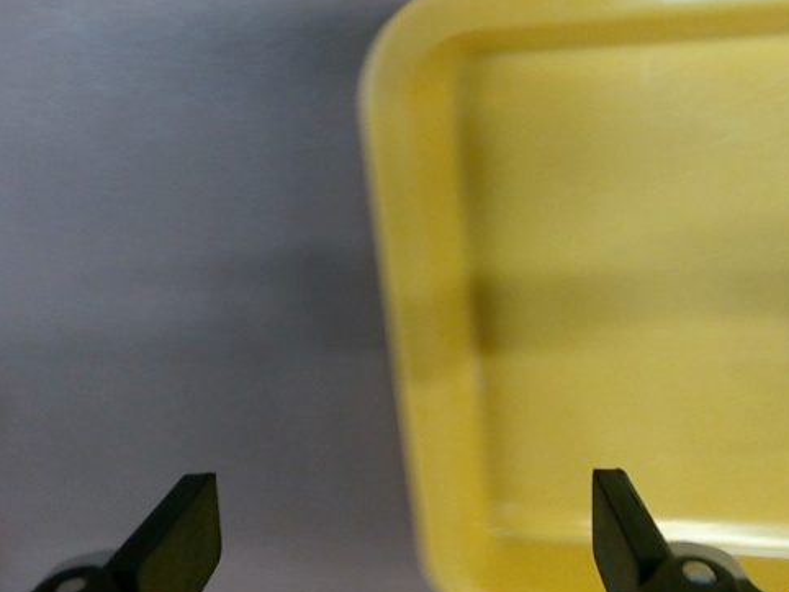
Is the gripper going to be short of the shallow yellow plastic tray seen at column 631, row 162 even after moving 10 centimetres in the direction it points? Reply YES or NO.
NO.

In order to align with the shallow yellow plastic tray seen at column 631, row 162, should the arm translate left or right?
Right.

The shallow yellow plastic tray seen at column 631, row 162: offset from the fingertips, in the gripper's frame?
7.5 centimetres right, then 8.3 centimetres up, then 6.6 centimetres forward.

